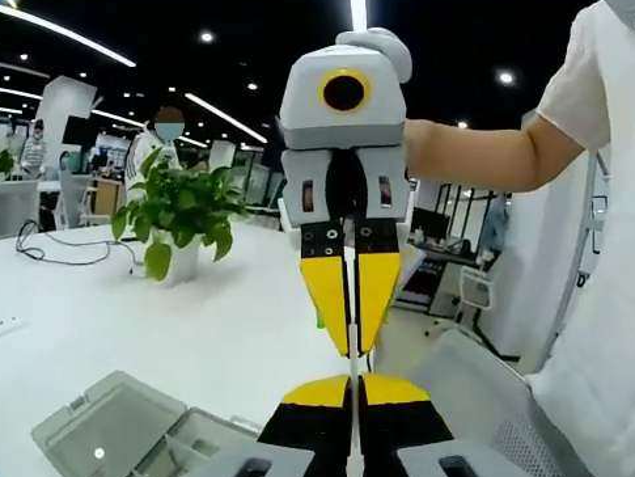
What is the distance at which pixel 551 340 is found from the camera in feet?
4.053

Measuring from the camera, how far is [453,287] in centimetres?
269.4

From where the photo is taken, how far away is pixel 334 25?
8.110 feet

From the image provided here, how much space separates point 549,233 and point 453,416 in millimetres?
2214

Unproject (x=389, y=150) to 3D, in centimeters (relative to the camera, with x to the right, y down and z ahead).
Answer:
(4.6, -5.9, 17.2)

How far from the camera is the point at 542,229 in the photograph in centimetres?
171.5

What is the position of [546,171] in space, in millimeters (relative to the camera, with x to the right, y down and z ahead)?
(297, -96, 264)

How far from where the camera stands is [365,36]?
0.149 metres

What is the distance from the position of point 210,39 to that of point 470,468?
14.151ft

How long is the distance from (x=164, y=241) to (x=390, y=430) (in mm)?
641

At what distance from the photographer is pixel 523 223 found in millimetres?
2037

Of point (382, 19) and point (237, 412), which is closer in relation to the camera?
point (237, 412)

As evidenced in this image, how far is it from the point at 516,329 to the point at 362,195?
2.364 meters

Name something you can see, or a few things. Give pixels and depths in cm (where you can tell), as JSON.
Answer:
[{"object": "open clear plastic box", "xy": [126, 444]}, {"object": "potted plant", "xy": [176, 216], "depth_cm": 58.0}]

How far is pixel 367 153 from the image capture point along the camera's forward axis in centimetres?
17.2

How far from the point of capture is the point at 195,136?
17.385 feet

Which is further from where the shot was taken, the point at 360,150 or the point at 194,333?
the point at 194,333
